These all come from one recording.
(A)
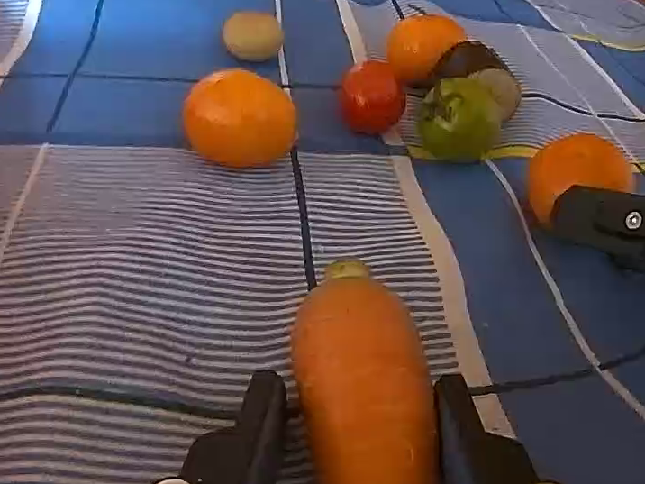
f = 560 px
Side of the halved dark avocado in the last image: right.
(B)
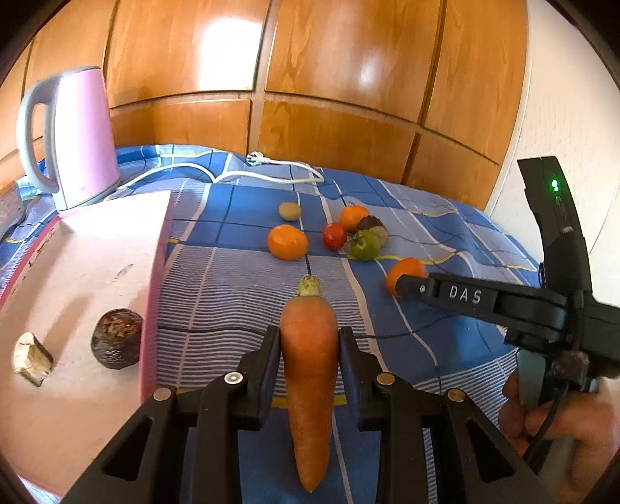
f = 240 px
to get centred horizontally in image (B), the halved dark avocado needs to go right.
